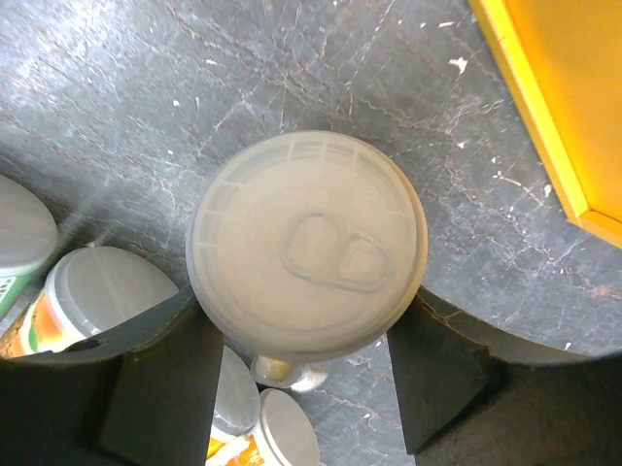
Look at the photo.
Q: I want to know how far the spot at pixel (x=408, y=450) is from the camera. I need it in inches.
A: 4.4 in.
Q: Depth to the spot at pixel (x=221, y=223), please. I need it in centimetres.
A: 10.2 cm.
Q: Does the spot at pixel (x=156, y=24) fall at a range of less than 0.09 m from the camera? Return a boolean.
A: False
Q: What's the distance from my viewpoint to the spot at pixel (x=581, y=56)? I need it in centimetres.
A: 16.9 cm.
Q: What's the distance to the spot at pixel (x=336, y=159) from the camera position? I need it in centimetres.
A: 10.9 cm.
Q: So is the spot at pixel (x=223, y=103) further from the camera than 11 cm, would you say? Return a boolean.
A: True
